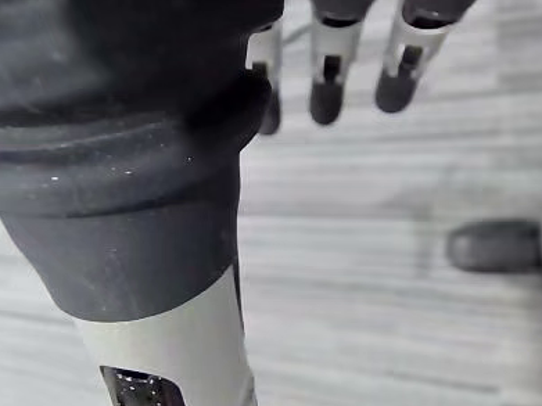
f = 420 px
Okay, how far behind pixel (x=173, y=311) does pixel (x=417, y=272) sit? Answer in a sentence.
It's 44.0 cm farther away.
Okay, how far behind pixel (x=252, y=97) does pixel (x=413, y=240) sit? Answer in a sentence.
It's 44.7 cm farther away.
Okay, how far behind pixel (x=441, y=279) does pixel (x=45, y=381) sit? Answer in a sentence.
It's 22.8 cm farther away.
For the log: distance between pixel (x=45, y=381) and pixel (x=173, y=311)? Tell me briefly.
Looks like 79.4 cm.
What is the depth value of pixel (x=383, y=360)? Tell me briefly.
Maybe 52.0 cm.
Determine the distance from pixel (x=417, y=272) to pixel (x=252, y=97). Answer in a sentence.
I'd say 49.1 cm.
